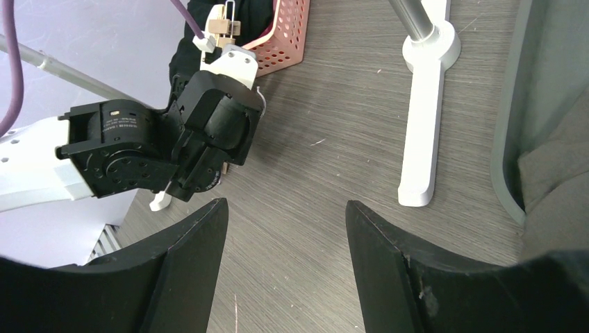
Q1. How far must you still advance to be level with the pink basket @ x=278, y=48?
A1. Roughly 35.1 cm.

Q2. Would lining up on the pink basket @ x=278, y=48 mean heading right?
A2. No

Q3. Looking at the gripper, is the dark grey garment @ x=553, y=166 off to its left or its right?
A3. right

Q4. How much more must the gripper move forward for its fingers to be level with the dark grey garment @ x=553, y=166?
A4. The dark grey garment @ x=553, y=166: 5.1 cm.

